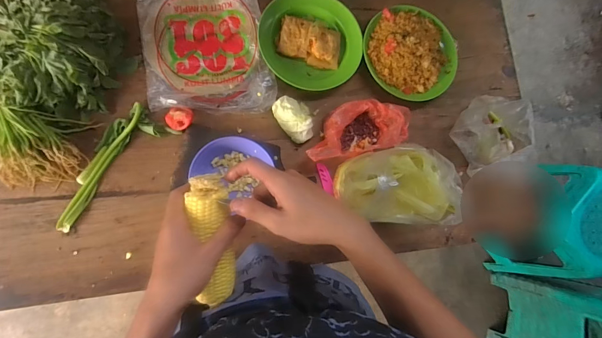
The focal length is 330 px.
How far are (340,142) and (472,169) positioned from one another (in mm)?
278

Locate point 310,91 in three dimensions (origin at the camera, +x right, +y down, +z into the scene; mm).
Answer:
(20, -162, 690)

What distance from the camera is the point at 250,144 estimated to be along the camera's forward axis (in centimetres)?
60.6

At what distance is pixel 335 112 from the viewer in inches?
25.84

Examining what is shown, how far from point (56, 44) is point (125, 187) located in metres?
0.255

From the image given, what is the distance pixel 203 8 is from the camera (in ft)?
2.221

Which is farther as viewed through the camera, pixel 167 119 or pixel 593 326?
pixel 593 326

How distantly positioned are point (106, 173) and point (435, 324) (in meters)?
0.576

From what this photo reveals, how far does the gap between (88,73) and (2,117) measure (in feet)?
0.479

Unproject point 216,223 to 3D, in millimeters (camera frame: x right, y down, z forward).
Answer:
(-93, 60, 365)

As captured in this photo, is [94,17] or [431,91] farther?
[431,91]

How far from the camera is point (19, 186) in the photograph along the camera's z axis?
0.567 m

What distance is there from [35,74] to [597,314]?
5.857ft

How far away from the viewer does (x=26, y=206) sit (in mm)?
560

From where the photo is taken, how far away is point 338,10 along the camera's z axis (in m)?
0.719

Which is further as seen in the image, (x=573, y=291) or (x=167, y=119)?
(x=573, y=291)

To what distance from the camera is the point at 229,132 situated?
653mm

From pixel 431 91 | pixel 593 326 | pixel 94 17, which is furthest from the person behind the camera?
pixel 593 326

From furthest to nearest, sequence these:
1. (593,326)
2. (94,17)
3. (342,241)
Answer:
(593,326) → (94,17) → (342,241)

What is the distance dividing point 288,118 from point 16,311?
139.8 cm

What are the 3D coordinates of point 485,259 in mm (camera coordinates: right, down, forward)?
(977, 478, 1743)

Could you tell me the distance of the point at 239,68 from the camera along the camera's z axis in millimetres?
674

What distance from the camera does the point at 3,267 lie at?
0.548m
